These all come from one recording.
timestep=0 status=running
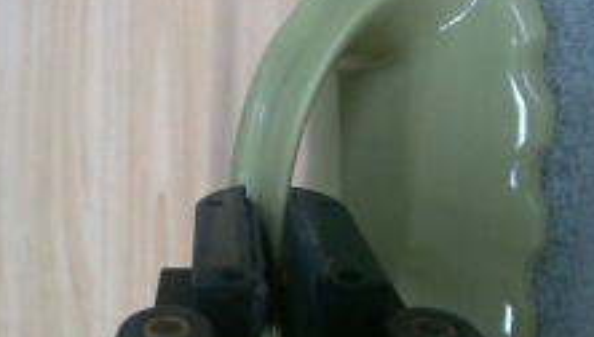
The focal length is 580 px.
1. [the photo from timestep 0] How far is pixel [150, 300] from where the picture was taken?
238mm.
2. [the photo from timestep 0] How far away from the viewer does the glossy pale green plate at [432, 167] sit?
164mm.
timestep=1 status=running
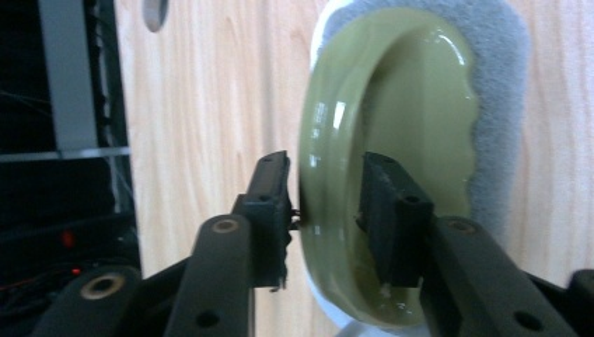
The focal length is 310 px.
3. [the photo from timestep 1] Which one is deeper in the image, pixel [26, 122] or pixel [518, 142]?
Pixel [26, 122].
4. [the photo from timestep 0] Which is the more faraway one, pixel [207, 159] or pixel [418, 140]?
Pixel [207, 159].
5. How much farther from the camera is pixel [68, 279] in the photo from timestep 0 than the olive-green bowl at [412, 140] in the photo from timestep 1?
151mm.
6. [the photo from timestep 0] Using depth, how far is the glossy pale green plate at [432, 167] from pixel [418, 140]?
8mm.
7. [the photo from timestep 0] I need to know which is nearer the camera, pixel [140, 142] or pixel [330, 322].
Pixel [330, 322].
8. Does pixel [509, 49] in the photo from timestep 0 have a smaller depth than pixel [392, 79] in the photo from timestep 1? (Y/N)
N.
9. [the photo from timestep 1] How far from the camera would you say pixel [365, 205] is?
95mm.
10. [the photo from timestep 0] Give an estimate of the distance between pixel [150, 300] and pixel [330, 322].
177mm.
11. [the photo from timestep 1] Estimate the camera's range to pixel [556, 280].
121mm.
